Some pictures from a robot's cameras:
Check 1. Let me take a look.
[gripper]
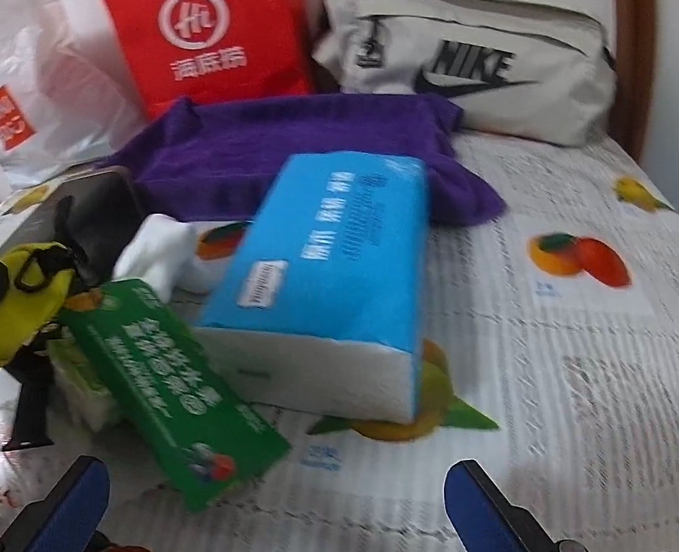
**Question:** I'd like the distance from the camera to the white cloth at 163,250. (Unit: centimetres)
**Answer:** 22.5

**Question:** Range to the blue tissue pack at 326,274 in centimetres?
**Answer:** 16.6

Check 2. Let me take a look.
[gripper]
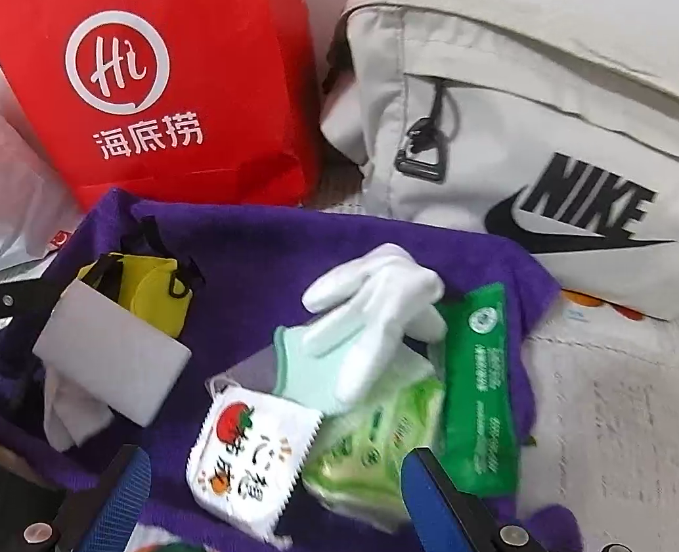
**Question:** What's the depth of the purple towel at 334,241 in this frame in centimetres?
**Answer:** 27.6

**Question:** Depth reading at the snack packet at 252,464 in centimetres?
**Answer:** 16.7

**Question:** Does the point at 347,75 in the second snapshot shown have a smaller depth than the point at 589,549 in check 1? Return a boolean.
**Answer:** False

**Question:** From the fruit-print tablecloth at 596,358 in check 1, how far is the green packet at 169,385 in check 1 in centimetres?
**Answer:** 22.1

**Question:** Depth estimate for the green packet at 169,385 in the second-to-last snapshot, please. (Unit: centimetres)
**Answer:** 15.4

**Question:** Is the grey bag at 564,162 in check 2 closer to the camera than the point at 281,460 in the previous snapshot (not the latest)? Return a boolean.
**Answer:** False

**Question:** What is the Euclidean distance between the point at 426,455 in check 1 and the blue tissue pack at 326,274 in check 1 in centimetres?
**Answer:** 8.9

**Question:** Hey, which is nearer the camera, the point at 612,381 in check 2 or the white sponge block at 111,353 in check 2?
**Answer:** white sponge block at 111,353 in check 2

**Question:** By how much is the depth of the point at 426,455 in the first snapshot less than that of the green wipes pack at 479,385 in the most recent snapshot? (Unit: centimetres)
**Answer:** 3.6

